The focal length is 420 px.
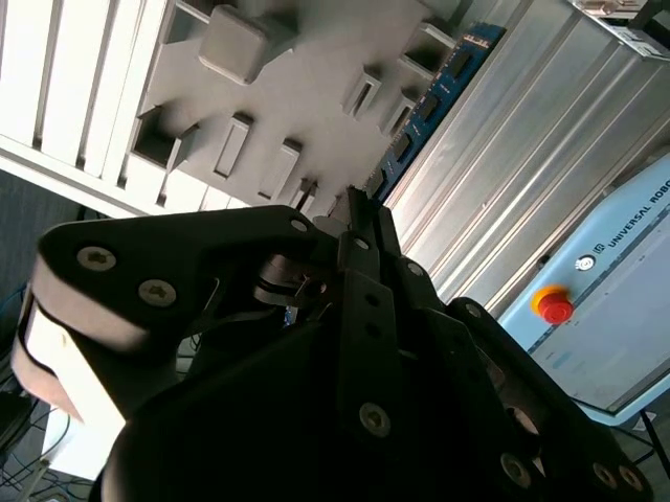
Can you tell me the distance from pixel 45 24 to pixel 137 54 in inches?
2.85

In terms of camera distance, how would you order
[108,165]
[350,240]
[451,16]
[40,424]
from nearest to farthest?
[350,240]
[451,16]
[108,165]
[40,424]

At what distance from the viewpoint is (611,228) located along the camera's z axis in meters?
0.361

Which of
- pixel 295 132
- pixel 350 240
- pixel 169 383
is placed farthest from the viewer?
pixel 295 132

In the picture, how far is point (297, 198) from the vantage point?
1.201 feet

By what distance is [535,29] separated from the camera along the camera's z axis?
0.315 metres

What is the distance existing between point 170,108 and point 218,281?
30.3cm

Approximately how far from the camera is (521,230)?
1.330 feet

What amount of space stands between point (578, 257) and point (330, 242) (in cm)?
33.7

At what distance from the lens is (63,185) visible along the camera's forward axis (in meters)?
0.400

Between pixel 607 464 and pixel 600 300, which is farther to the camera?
pixel 600 300

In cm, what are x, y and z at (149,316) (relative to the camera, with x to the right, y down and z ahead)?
(-3.2, 1.2, 7.1)

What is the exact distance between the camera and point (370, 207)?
0.521ft

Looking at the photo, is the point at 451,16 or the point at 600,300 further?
the point at 600,300

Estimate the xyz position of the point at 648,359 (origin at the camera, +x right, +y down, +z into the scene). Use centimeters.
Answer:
(35.7, 12.7, 46.4)

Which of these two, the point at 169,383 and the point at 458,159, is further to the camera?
the point at 458,159

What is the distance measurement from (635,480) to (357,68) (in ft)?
1.033

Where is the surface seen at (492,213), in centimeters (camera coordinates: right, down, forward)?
(15.3, -3.3, 39.8)

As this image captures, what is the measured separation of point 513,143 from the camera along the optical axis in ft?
1.188

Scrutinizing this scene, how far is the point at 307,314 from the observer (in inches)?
4.42

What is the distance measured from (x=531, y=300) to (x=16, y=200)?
156.5cm

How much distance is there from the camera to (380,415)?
0.070m
